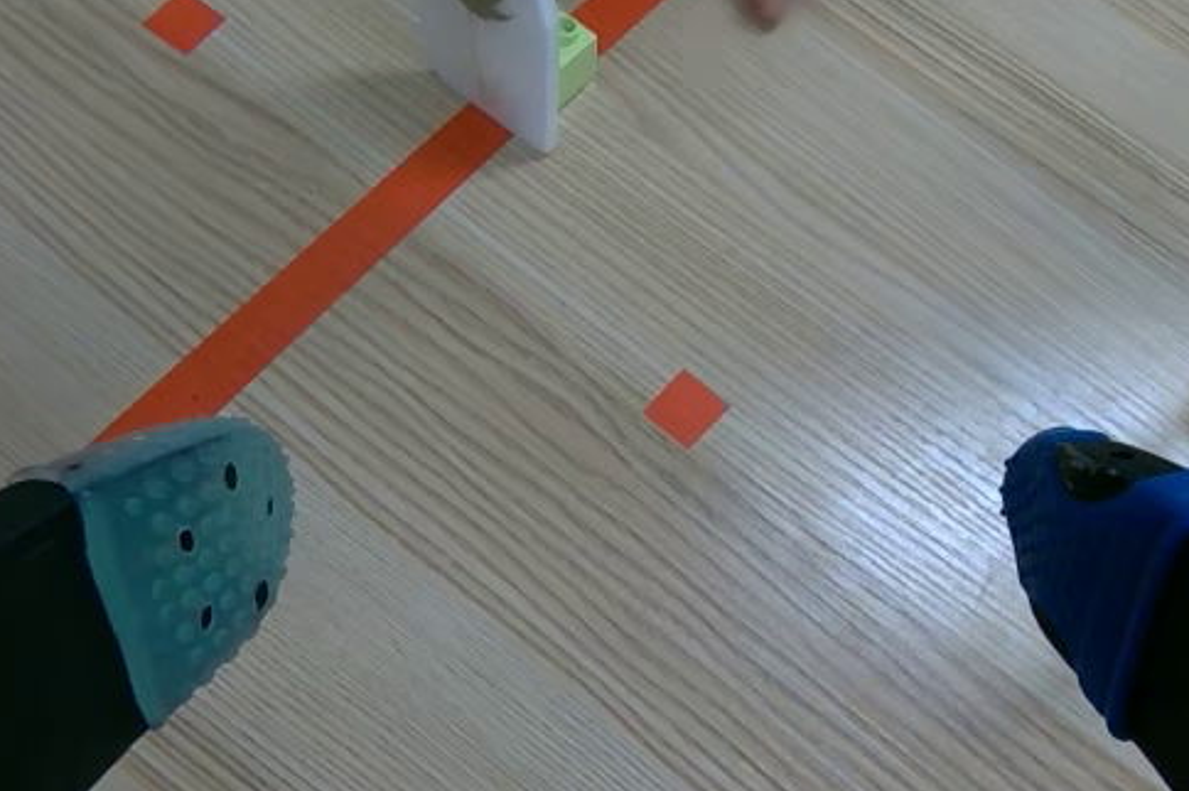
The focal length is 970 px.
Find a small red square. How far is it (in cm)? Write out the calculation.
Position in the image: (686, 406)
Opposite edges: (666, 431), (706, 387)
Span in the image = sqrt((706 - 666)^2 + (431 - 387)^2) = 59 px
True span: about 2.0 cm
Distance from the camera = focal length * true span / span in the image = 970 * 2.0 / 59 = 32.9 cm
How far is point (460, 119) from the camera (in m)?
0.334
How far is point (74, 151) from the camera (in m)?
0.307
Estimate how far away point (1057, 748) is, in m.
0.296
